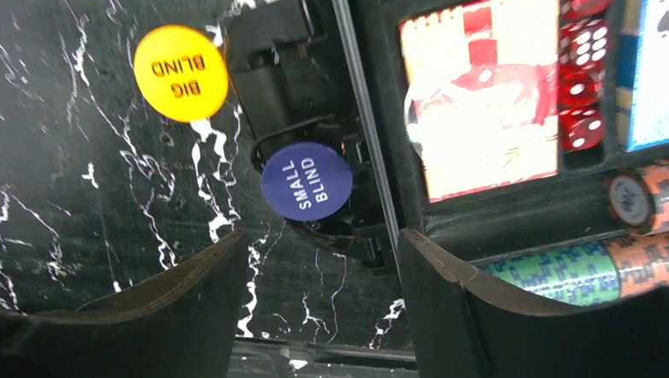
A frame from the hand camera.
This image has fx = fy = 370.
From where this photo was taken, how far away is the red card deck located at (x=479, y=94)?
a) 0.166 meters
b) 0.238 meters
a
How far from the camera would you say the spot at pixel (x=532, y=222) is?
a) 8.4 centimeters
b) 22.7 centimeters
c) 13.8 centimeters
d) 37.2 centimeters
b
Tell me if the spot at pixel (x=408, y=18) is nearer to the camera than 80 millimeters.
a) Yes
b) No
b
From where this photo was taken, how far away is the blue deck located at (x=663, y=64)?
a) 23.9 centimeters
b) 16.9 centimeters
b
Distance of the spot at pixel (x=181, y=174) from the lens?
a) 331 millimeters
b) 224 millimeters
b
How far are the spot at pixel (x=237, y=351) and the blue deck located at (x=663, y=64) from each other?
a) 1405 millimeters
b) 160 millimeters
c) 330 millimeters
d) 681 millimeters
c
